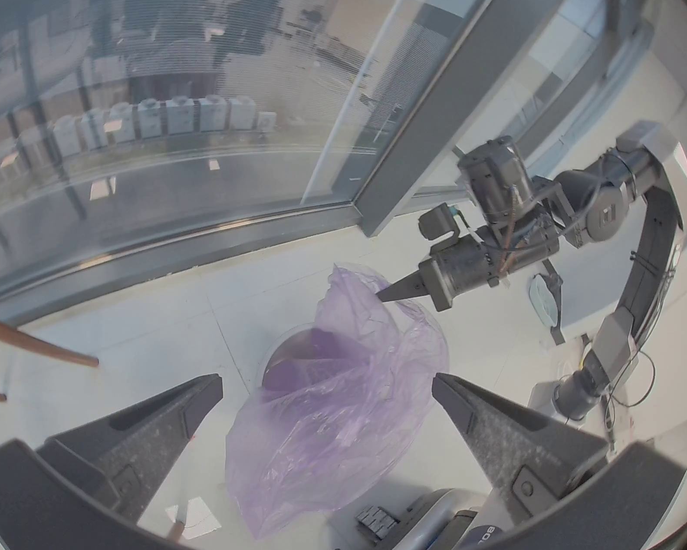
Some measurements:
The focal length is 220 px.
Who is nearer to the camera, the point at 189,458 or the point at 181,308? The point at 189,458.
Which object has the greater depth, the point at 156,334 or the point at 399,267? The point at 399,267.
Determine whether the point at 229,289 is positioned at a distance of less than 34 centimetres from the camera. No.
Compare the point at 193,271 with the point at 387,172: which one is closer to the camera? The point at 193,271.
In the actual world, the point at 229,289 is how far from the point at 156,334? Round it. 22 centimetres.
